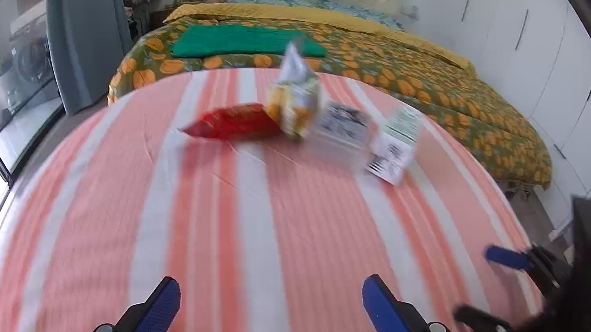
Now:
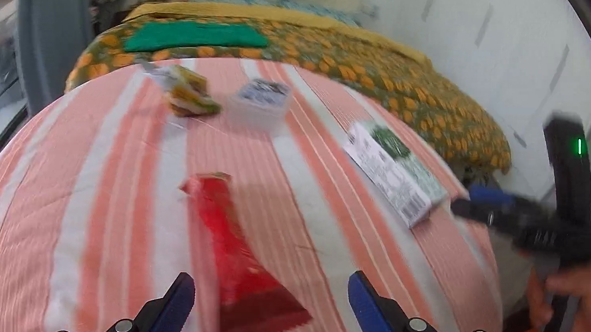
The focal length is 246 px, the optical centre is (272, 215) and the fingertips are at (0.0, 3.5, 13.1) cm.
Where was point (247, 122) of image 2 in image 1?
[327, 156]
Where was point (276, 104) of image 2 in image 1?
[358, 137]
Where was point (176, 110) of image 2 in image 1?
[250, 138]
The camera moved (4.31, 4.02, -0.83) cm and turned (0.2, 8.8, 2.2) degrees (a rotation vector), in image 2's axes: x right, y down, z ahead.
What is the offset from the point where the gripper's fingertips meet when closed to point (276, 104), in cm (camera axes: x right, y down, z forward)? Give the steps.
In image 1: (358, 137)
Lens distortion: too large to triangulate
Estimated depth ≈ 23.7 cm
Right of the camera ≈ 0.4 cm
Down from the camera ≈ -11.6 cm
From the fingertips = (right, down, depth) - fingertips = (0.4, -11.6, 23.7) - (0.0, 3.5, 13.1) = (0.4, -15.1, 10.6) cm
Between the fingers? no
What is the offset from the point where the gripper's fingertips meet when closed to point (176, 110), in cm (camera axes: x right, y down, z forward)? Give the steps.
In image 1: (250, 138)
Lens distortion: too large to triangulate
Estimated depth ≈ 23.2 cm
Right of the camera ≈ -10.3 cm
Down from the camera ≈ -11.3 cm
From the fingertips = (right, down, depth) - fingertips = (-10.3, -11.3, 23.2) - (0.0, 3.5, 13.1) = (-10.3, -14.8, 10.1) cm
Between the fingers? no
